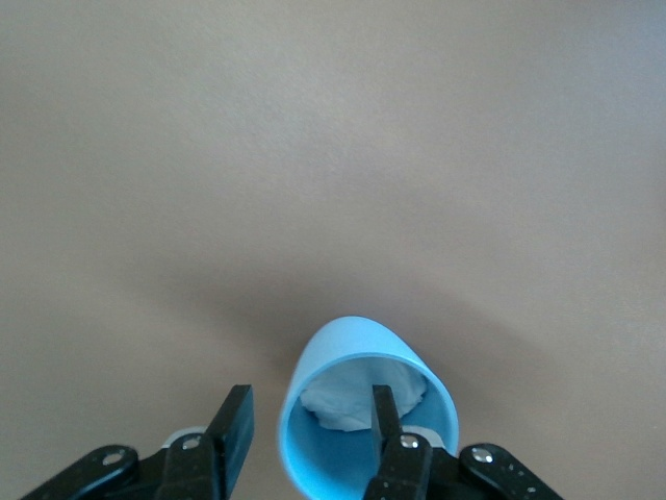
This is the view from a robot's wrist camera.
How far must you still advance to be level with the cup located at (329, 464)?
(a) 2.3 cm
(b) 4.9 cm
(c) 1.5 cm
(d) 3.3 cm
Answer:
b
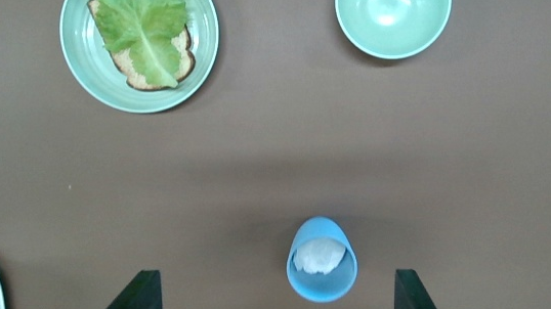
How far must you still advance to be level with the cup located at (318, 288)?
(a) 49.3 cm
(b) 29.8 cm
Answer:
b
